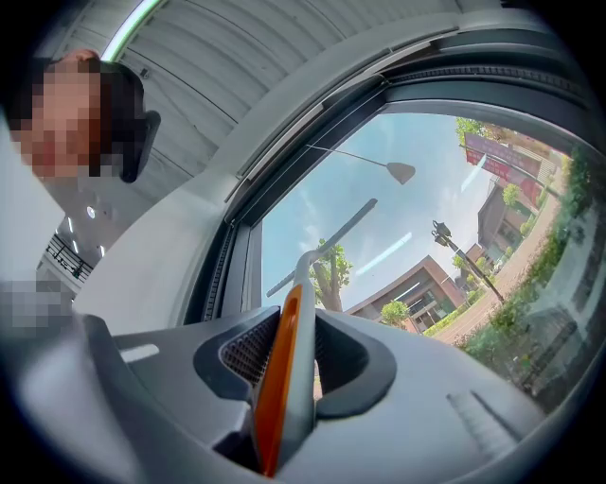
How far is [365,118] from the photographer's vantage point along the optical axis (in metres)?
0.413

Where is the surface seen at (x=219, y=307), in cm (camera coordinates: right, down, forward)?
(-18.2, 15.7, 27.8)

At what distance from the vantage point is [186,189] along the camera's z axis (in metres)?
0.506

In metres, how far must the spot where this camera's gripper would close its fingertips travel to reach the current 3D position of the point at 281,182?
0.474

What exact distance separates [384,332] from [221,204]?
76.4 centimetres

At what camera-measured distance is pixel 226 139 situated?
1.024 metres

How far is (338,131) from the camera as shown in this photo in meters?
0.420

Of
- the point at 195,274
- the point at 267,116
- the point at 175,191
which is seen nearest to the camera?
the point at 195,274

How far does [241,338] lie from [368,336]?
65 millimetres

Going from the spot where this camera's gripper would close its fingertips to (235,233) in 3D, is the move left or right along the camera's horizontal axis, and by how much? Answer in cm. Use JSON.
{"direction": "left", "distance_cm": 23.1}

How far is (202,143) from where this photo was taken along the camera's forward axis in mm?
1076

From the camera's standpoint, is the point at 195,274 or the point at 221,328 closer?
the point at 221,328

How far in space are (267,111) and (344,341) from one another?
1.417 m

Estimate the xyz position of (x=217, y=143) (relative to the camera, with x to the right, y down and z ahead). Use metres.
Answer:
(-0.801, -0.924, 1.120)

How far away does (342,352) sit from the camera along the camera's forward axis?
66 mm

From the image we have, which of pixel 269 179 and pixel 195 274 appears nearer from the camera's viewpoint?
pixel 195 274

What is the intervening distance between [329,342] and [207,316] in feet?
0.948

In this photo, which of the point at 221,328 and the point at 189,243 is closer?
the point at 221,328

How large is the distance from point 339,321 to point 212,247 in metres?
0.474

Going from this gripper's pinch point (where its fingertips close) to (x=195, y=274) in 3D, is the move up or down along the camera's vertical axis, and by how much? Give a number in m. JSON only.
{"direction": "down", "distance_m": 0.048}

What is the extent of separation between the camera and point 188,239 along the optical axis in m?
0.393

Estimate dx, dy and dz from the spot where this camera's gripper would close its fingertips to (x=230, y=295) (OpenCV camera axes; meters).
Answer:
(-0.162, 0.087, 0.209)

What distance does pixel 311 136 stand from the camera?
42.1 centimetres

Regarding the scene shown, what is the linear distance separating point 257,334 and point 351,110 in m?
0.605

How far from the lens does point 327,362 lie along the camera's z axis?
0.250ft

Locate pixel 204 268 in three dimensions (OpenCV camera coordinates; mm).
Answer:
(-273, 88, 358)

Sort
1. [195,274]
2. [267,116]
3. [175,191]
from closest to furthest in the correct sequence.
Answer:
[195,274]
[175,191]
[267,116]
